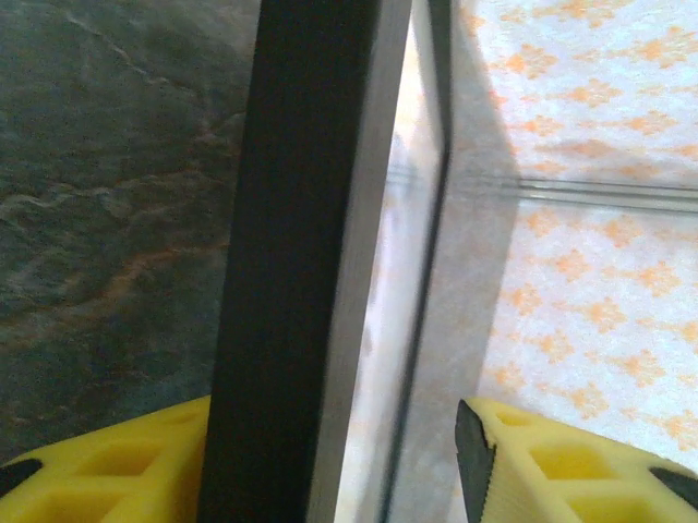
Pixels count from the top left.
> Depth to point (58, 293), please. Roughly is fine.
Approximately 132 millimetres.
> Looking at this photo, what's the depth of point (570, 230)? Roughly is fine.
Approximately 745 millimetres.
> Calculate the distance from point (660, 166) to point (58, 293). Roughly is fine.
Approximately 735 millimetres.
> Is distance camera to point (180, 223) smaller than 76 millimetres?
Nope.
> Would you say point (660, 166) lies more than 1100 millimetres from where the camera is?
Nope.
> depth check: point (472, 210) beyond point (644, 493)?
Yep.
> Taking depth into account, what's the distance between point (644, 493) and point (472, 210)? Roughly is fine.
Approximately 467 millimetres.
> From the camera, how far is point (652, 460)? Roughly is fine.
Approximately 64 millimetres.
